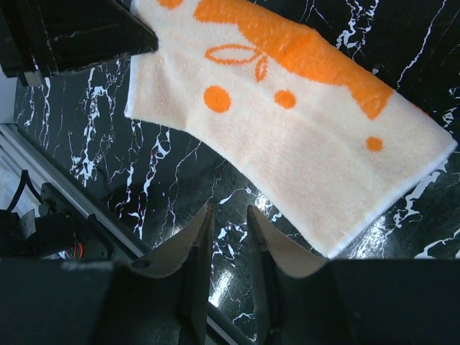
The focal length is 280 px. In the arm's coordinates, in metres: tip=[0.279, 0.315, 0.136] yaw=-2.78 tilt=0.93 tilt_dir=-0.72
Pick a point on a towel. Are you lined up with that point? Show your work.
Towel: at (325, 138)
Spot straight below the gripper: (297, 189)
Error right in the image ≈ 0.023 m
Error up in the image ≈ 0.041 m
Image right, in the arm's axes = (cos(yaw), sin(yaw)) = (cos(-2.78), sin(-2.78)) = (-0.935, -0.354)
Image up, in the arm's axes = (-sin(yaw), cos(yaw)) = (0.354, -0.935)
Move = error right * image right + error up * image up = 0.023 * (-0.935, -0.354) + 0.041 * (0.354, -0.935) = (-0.007, -0.046) m
Target = tip + move = (0.279, 0.315) + (-0.007, -0.046) = (0.272, 0.269) m
Distance to move = sqrt((-0.007)^2 + (-0.046)^2) = 0.047 m
Lined up (within 0.02 m)? 0.047 >= 0.02, so no
